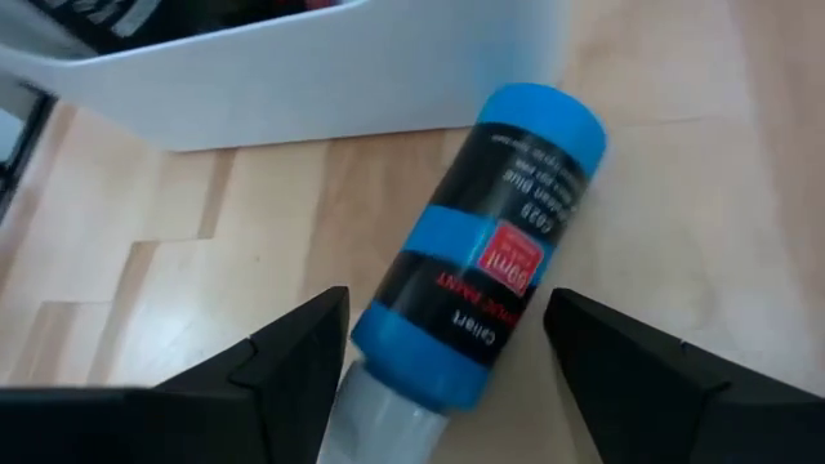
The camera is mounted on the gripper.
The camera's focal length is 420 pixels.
Query: Fingertips to the white cap at (384, 431): how far? Answer in centimetres. Tell me briefly.
Result: About 3.5cm straight-line.
Query: left/right + up/down from the gripper's centerline to the label at (513, 184)
Answer in centimetres. Tell me briefly.
Result: About 1.2cm right and 3.2cm up.
Query: Where is the blue bottle at (436, 322) left-right relative to the gripper fingers, and how far? Answer in centimetres. Tell me briefly.
Result: Maybe 0.6cm left.
